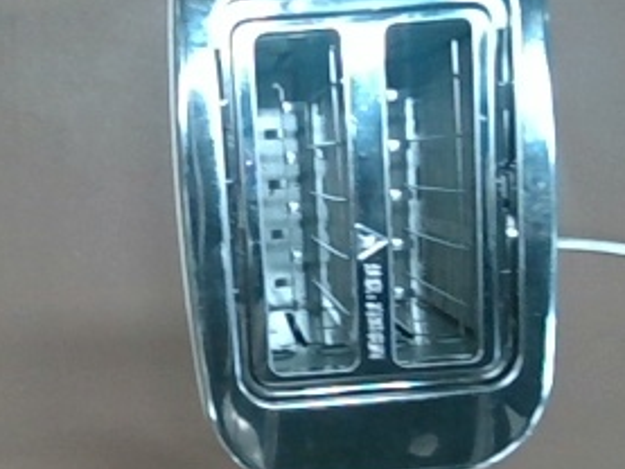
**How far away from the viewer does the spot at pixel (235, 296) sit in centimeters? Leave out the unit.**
36.0

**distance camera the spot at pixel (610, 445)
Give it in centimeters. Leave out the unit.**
57.9

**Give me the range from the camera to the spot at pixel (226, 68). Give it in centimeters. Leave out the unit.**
35.4

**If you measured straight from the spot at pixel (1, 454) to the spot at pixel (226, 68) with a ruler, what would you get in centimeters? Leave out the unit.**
31.8

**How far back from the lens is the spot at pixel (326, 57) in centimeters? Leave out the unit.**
37.0

